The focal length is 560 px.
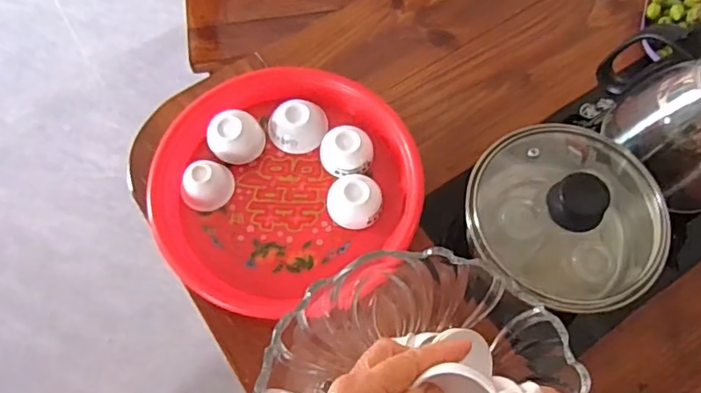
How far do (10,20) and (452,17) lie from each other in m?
1.437

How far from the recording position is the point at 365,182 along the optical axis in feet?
1.747

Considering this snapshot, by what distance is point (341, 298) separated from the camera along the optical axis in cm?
44.9

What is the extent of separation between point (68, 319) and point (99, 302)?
7.2 centimetres

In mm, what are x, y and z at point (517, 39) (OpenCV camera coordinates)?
(190, -179, 634)

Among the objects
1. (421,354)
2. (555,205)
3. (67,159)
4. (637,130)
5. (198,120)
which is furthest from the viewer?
(67,159)

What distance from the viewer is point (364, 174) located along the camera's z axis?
556mm

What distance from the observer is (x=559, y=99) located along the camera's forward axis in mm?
601

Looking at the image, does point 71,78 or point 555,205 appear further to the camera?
point 71,78

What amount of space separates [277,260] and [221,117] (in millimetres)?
152

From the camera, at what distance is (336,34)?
0.633 meters

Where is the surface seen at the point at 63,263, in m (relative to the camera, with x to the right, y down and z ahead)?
(-0.661, 0.155, 1.287)

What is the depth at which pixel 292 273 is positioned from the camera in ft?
1.711

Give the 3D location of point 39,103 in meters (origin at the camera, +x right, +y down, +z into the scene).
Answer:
(-0.810, -0.243, 1.452)

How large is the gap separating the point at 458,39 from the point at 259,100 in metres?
0.237

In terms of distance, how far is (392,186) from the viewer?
0.553m

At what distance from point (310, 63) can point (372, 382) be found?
0.413m

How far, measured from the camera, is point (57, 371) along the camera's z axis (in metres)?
1.181

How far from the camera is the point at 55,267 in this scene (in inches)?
50.43

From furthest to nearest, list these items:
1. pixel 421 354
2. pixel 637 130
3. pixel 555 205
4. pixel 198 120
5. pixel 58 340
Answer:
pixel 58 340 → pixel 198 120 → pixel 637 130 → pixel 555 205 → pixel 421 354

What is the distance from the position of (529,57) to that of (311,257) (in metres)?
0.334

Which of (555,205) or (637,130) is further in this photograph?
(637,130)

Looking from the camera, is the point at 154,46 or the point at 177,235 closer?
the point at 177,235
